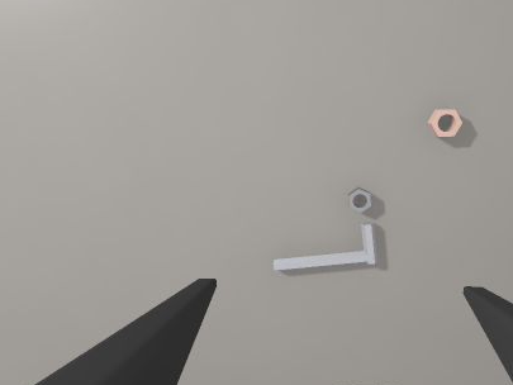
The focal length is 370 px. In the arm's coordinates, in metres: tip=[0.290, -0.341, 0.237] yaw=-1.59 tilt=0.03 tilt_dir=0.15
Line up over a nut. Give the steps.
Nut: at (362, 205)
Going straight down, the gripper lands at: (328, 199)
Gap right in the image ~ 0.026 m
Gap up in the image ~ -0.003 m
Image right, in the arm's axes = (cos(yaw), sin(yaw)) = (cos(-1.59), sin(-1.59)) = (-0.019, -1.000)
Image up, in the arm's axes = (-sin(yaw), cos(yaw)) = (1.000, -0.019)
Move = gap right * image right + gap up * image up = 0.026 * (-0.019, -1.000) + (-0.003) * (1.000, -0.019) = (-0.003, -0.026) m
New position = tip + move = (0.290, -0.341) + (-0.003, -0.026) = (0.287, -0.367) m
Length of the move = sqrt((-0.003)**2 + (-0.026)**2) = 0.026 m
Lined up to begin with (within 0.02 m)? 0.026 >= 0.02, so no
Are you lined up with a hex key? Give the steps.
Hex key: at (336, 257)
Going straight down, the gripper lands at: (328, 199)
Gap right in the image ~ 0.007 m
Gap up in the image ~ -0.045 m
Image right, in the arm's axes = (cos(yaw), sin(yaw)) = (cos(-1.59), sin(-1.59)) = (-0.019, -1.000)
Image up, in the arm's axes = (-sin(yaw), cos(yaw)) = (1.000, -0.019)
Move = gap right * image right + gap up * image up = 0.007 * (-0.019, -1.000) + (-0.045) * (1.000, -0.019) = (-0.045, -0.006) m
New position = tip + move = (0.290, -0.341) + (-0.045, -0.006) = (0.245, -0.347) m
Length of the move = sqrt((-0.045)**2 + (-0.006)**2) = 0.045 m
Lined up (within 0.02 m)? 0.045 >= 0.02, so no
